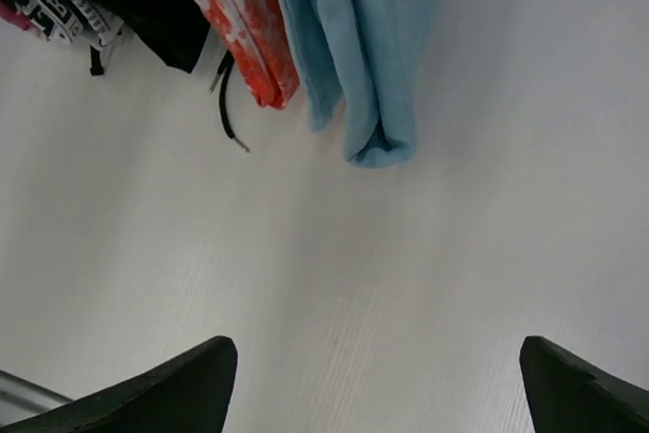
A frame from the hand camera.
Quick one: lateral offset from the jaws to the cloth located at (357, 31) (mm)?
left: 11 millimeters

